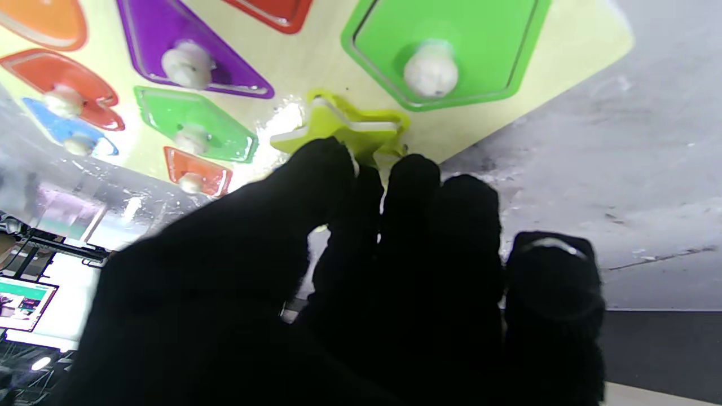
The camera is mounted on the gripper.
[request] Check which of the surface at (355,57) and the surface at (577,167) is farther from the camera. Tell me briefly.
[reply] The surface at (577,167) sits farther back.
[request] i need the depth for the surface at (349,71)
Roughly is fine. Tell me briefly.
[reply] I'd estimate 9 cm.
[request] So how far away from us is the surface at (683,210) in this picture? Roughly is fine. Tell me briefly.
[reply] Approximately 13 cm.
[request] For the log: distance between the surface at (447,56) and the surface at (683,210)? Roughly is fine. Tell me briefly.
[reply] About 14 cm apart.
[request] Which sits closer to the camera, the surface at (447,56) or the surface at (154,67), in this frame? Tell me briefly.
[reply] The surface at (447,56) is closer to the camera.
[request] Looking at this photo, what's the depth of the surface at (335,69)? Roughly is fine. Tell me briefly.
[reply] Depth: 9 cm.
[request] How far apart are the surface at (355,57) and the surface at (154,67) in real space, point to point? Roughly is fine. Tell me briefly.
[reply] Around 8 cm, point to point.
